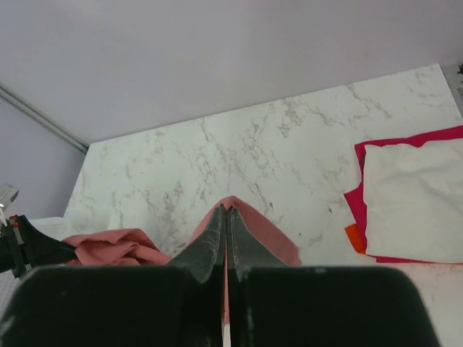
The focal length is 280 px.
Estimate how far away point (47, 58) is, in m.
0.72
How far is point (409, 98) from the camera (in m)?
0.64
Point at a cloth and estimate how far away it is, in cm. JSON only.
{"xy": [412, 183], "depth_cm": 44.4}
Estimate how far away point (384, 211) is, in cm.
45.7
